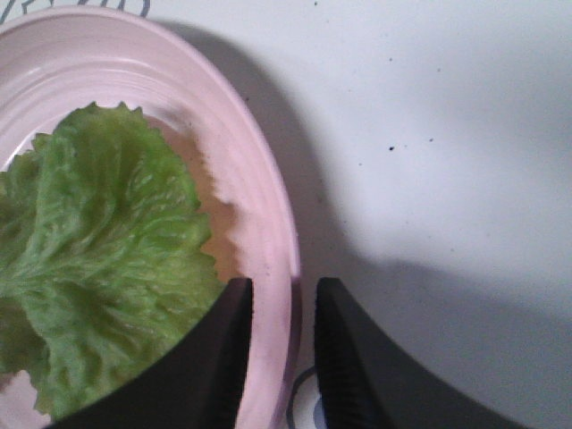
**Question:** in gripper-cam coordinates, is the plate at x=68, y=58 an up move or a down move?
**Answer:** up

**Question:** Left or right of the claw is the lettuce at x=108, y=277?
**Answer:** left

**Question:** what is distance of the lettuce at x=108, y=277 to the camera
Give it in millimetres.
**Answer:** 149

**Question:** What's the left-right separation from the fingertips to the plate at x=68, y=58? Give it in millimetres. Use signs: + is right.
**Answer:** -85

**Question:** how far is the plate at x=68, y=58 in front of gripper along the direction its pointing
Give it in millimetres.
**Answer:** 84

